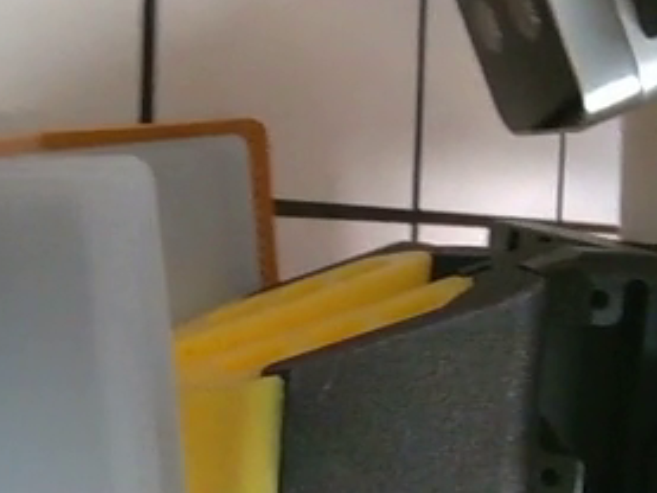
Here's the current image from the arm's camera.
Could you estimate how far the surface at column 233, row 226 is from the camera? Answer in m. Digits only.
0.198

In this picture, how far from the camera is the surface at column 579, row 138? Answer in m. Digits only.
0.354

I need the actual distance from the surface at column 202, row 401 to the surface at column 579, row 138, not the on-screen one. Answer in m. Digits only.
0.260

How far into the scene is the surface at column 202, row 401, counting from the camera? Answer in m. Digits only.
0.126

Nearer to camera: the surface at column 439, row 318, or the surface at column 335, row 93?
surface at column 439, row 318

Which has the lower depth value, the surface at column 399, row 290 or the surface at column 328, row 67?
surface at column 399, row 290

